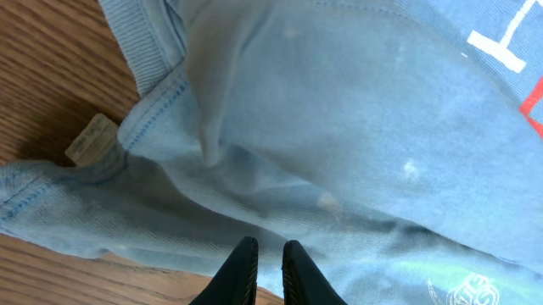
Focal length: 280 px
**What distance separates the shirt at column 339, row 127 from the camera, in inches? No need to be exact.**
roughly 5 in

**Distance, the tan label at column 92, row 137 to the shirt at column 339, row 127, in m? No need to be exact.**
roughly 0.11 m

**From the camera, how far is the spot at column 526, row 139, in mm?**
roughly 132 mm

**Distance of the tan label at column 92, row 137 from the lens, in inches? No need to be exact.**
roughly 5 in

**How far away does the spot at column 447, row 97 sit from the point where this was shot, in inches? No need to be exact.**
roughly 5 in

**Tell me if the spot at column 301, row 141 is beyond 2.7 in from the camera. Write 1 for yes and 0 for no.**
1

